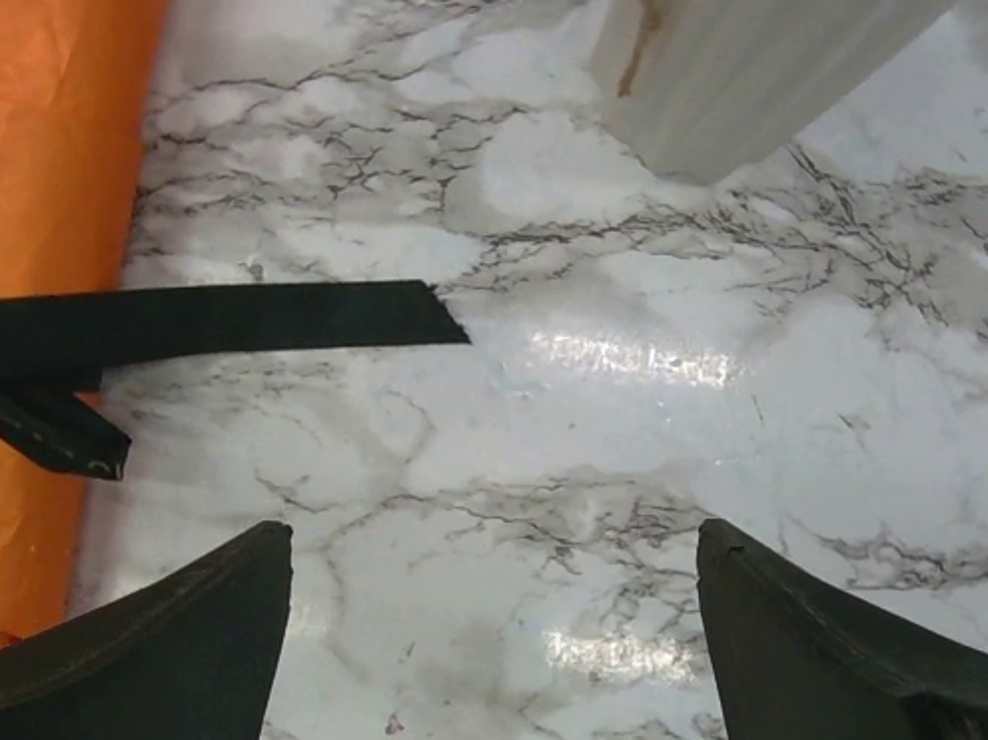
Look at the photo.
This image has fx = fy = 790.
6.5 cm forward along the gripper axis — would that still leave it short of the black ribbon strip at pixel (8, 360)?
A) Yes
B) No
A) Yes
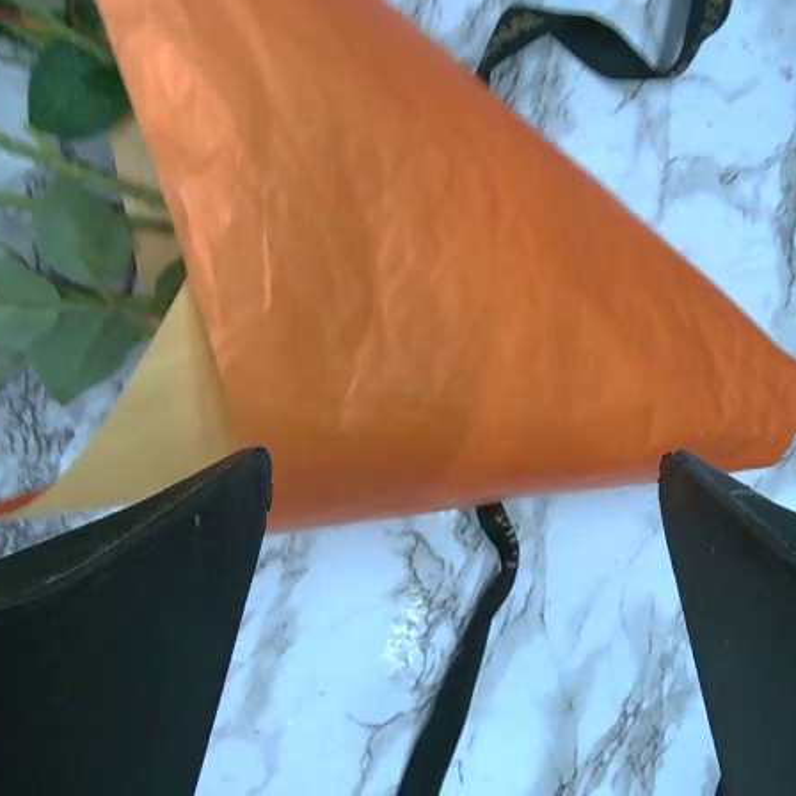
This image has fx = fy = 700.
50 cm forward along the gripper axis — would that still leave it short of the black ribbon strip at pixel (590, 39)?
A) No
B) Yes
A) No
